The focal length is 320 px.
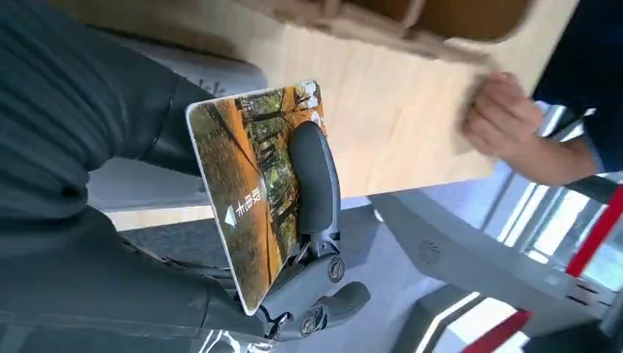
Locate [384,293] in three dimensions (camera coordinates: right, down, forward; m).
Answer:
(0.576, 0.902, 2.506)

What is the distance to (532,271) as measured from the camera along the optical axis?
97.7 cm

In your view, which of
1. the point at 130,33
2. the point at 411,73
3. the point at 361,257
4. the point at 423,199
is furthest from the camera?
the point at 361,257

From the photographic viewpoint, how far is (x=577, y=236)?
270.1 centimetres

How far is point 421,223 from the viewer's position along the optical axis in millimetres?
1202

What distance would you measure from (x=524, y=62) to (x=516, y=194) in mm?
2733

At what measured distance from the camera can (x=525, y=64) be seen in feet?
1.359

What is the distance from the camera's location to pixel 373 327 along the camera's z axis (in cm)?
273.1

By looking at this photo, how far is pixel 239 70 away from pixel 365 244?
1.872 metres

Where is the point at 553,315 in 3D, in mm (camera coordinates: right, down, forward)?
(677, 383, 880)

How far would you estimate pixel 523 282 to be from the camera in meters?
0.930

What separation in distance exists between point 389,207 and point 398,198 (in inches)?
2.04

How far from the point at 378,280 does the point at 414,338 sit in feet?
3.904

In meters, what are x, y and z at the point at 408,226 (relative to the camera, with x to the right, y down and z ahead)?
(0.381, 0.188, 1.248)

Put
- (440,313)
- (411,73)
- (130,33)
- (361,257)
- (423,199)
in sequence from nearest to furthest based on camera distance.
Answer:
(130,33) → (411,73) → (423,199) → (361,257) → (440,313)

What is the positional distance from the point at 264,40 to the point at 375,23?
0.132 metres

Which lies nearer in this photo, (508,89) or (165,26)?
(165,26)

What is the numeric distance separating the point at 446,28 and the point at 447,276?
118.6 centimetres

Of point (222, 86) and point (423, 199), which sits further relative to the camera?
point (423, 199)

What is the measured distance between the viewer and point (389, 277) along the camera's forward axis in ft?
7.949

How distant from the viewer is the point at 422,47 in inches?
4.05

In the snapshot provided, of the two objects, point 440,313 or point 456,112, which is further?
point 440,313

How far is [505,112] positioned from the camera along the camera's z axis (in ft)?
1.183
